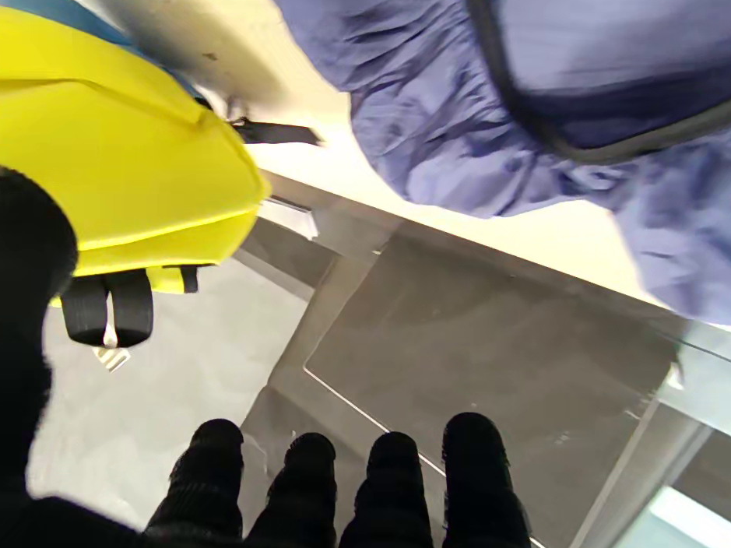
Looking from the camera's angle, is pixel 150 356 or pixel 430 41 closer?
pixel 430 41

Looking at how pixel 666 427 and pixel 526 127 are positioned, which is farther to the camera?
pixel 666 427

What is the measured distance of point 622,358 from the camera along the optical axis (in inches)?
16.41

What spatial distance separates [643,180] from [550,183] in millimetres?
49

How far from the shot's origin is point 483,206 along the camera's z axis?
24.3 cm

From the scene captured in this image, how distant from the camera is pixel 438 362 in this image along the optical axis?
0.477 meters

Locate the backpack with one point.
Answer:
[57,126]

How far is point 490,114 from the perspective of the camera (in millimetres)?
218

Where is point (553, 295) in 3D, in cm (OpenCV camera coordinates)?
(18.4, 2.2, 45.3)

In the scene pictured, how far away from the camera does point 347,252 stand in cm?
58.2

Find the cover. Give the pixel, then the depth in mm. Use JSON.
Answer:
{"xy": [602, 110], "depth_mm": 198}

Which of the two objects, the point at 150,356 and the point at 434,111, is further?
the point at 150,356

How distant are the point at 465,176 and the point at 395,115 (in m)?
0.053

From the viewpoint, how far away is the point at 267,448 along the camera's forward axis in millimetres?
538

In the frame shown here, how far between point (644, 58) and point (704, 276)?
82 millimetres

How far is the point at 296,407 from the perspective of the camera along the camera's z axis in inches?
21.20

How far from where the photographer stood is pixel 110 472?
0.702 meters

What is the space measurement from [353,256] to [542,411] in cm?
28.1

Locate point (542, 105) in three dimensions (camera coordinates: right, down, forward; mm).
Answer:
(80, -78, 212)
